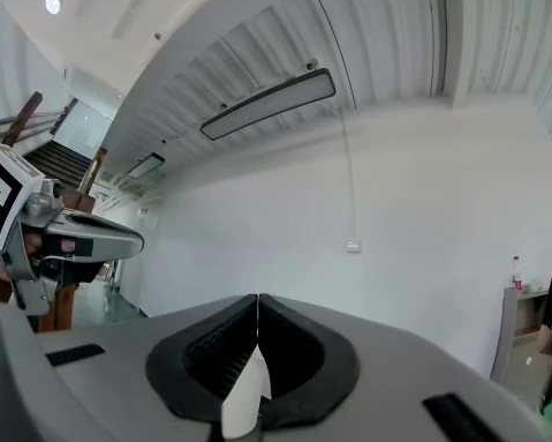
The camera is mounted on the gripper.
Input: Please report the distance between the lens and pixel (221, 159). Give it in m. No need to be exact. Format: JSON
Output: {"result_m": 2.2}
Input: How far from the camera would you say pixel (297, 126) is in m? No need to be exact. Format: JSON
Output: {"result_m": 1.7}
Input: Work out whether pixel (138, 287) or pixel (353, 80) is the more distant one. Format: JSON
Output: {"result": "pixel (138, 287)"}
